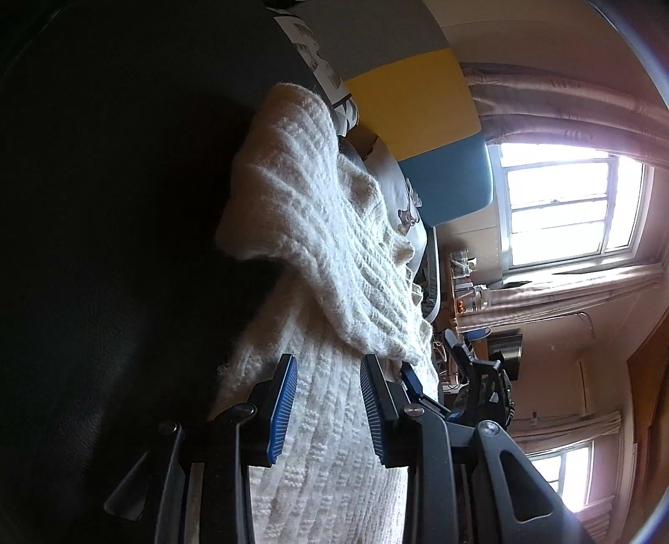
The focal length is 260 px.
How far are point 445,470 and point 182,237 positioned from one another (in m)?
0.133

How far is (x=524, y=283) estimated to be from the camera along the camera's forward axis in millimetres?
1498

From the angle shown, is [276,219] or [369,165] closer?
[276,219]

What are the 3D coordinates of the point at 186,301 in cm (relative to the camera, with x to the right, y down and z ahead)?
(-6.3, 0.4, 10.2)

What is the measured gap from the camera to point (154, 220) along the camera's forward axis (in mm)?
92

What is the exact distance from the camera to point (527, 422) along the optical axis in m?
2.062

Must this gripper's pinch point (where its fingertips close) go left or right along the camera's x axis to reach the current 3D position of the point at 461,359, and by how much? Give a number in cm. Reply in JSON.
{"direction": "right", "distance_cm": 14.1}

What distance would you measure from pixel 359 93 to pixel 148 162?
89.3 cm

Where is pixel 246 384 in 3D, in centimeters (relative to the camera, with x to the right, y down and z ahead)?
(-3.6, 4.0, 10.2)

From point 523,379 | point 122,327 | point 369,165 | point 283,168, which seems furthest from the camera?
point 523,379

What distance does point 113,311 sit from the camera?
0.072m

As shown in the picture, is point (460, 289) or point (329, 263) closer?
point (329, 263)

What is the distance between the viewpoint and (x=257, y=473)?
0.094 meters

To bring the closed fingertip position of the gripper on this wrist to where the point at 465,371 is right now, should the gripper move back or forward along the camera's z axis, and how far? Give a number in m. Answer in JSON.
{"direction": "forward", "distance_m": 0.108}

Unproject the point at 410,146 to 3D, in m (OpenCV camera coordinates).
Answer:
(0.308, -0.550, 0.830)

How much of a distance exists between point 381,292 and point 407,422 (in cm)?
17.1

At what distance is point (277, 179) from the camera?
10.7 cm

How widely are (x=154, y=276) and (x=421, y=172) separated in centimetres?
104.0

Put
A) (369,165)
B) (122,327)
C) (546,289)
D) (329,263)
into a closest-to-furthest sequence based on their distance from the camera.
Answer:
(122,327) < (329,263) < (369,165) < (546,289)

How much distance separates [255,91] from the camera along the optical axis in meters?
0.162

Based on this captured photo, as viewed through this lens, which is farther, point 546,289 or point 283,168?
point 546,289

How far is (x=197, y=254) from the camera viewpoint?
110 mm

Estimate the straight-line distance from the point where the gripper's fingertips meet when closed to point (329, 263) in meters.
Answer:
0.049

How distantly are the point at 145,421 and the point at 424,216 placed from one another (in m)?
1.177

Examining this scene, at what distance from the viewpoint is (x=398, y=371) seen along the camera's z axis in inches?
11.34

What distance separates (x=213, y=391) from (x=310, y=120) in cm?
15.2

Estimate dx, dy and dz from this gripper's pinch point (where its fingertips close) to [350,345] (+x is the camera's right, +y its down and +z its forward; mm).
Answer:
(15, 3, 52)
